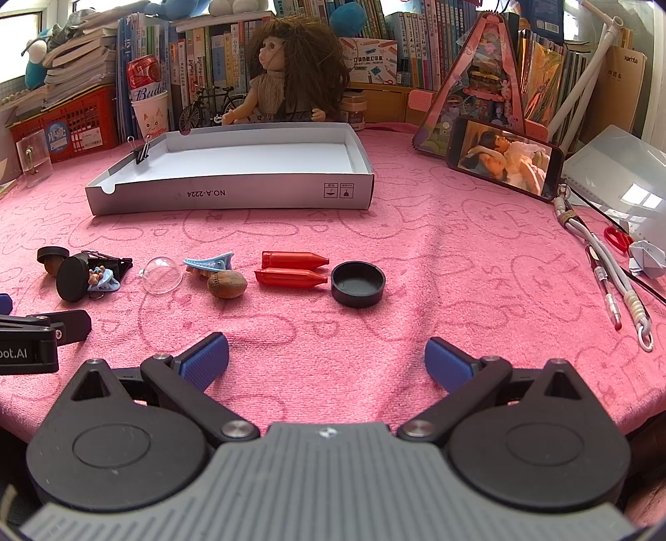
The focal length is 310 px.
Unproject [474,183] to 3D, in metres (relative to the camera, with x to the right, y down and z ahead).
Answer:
(0.190, -0.106, 0.367)

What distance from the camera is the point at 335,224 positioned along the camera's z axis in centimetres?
26.2

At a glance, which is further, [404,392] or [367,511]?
[404,392]

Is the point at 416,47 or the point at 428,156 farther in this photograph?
the point at 416,47

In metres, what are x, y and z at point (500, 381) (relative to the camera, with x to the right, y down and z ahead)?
(0.047, 0.032, 0.072)

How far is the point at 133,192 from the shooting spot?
0.26 m

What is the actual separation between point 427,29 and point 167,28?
0.54 meters

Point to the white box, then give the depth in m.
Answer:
(233, 194), 0.267 m

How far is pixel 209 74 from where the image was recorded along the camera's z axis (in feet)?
1.75

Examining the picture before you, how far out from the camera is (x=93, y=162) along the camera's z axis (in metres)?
0.46

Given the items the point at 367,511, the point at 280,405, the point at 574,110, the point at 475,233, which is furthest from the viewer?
the point at 574,110

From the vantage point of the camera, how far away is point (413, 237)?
25.1 cm

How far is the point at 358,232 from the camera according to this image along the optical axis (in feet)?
0.83

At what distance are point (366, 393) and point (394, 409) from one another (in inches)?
0.62

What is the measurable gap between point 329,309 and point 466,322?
85 millimetres

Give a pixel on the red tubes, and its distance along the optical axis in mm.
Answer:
(291, 271), 196 mm

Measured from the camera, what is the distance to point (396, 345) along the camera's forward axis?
6.37 inches

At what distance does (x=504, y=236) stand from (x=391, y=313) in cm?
16.1

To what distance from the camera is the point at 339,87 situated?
18.20 inches
